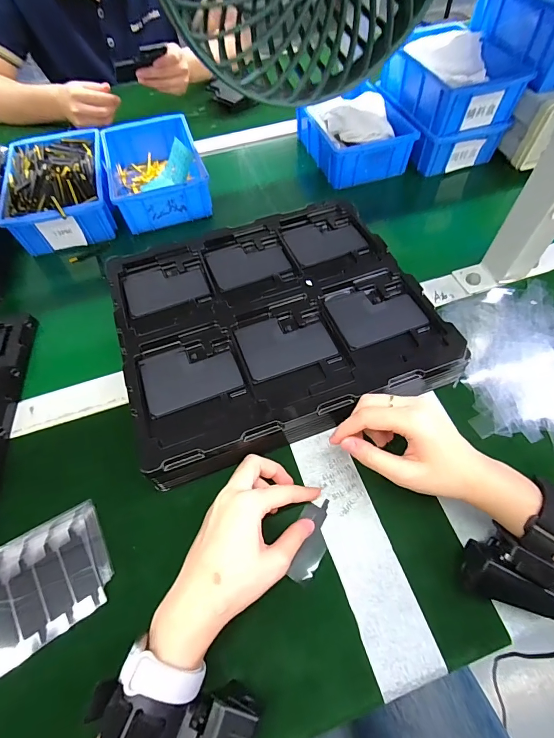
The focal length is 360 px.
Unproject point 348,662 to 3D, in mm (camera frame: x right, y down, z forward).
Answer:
(53, 218, 269)

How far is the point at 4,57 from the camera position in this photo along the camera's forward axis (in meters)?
0.741

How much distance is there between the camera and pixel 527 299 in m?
0.447

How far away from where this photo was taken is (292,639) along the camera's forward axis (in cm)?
27.5

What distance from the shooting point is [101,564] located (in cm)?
30.8

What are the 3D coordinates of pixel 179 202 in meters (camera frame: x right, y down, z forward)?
(-0.140, -0.238, 0.520)

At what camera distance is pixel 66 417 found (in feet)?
1.240

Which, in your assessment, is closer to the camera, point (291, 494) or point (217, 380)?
point (291, 494)

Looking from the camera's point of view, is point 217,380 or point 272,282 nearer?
point 217,380

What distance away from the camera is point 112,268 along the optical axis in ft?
1.427

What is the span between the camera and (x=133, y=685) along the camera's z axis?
0.705 ft

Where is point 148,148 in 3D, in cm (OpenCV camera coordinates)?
(-21.9, -37.6, 62.0)

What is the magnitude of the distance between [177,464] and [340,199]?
1.669 ft

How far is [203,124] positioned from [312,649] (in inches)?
32.94

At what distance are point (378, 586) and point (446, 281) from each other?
1.177ft

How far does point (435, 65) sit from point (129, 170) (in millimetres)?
511

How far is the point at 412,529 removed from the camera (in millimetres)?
315

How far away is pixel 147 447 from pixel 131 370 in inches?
3.44

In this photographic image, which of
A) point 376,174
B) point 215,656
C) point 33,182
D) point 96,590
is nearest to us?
point 215,656

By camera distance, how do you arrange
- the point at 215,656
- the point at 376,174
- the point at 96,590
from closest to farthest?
the point at 215,656 → the point at 96,590 → the point at 376,174

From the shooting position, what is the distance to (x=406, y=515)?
321 millimetres

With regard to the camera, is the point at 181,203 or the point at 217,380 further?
the point at 181,203

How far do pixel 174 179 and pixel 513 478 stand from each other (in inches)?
23.22
